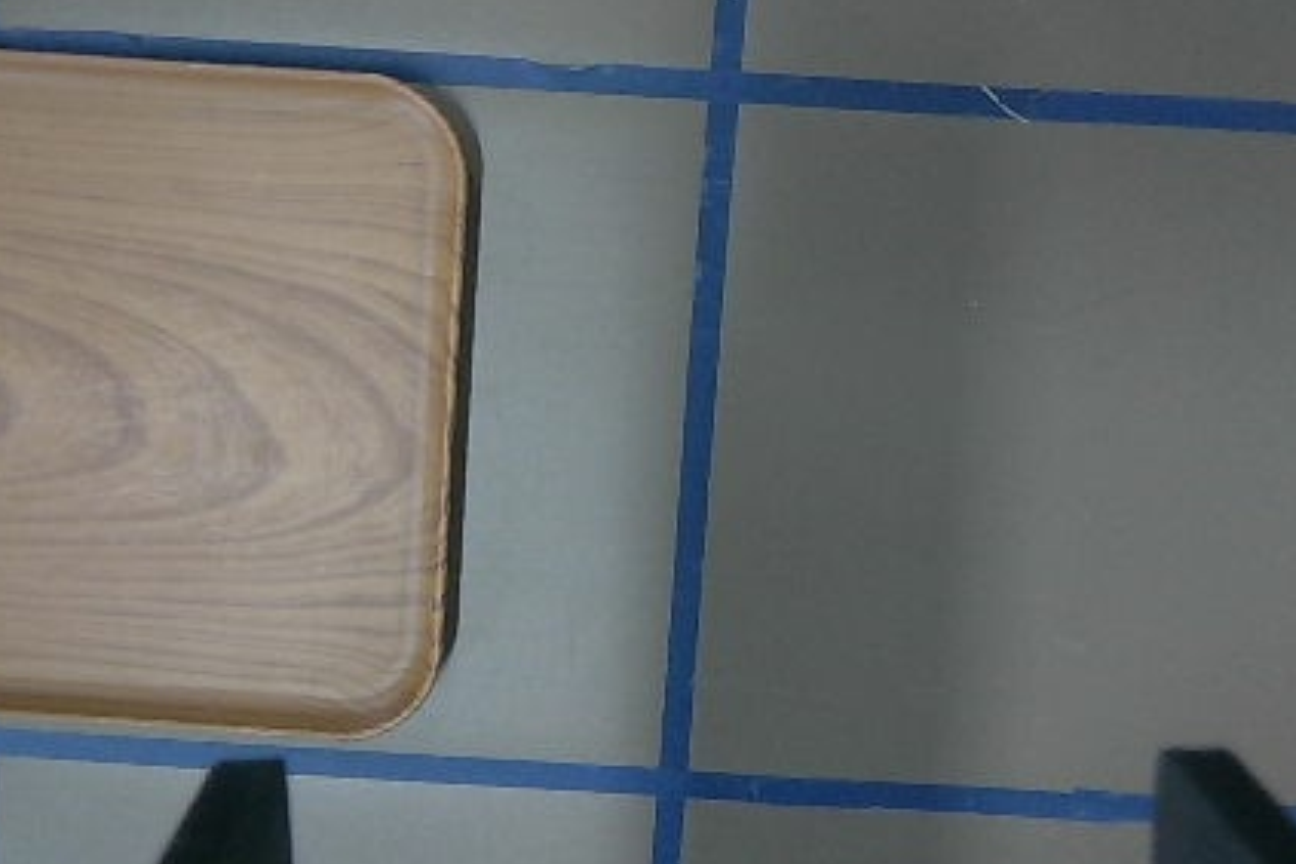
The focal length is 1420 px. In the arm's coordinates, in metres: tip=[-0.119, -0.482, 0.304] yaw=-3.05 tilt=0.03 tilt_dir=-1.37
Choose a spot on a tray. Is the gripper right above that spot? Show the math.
Tray: pixel (38, 369)
Spot straight below the gripper: (650, 368)
Offset right in the image ≈ -0.207 m
Offset up in the image ≈ 0.004 m
Image right, in the arm's axes = (cos(yaw), sin(yaw)) = (cos(-3.05), sin(-3.05)) = (-0.996, -0.091)
Image up, in the arm's axes = (-sin(yaw), cos(yaw)) = (0.091, -0.996)
Move = offset right * image right + offset up * image up = -0.207 * (-0.996, -0.091) + 0.004 * (0.091, -0.996) = (0.207, 0.015) m
Goal = tip + move = (-0.119, -0.482) + (0.207, 0.015) = (0.088, -0.467) m
Distance to move = sqrt(0.207^2 + 0.015^2) = 0.208 m
Lined up (within 0.02 m)? 0.208 >= 0.02, so no
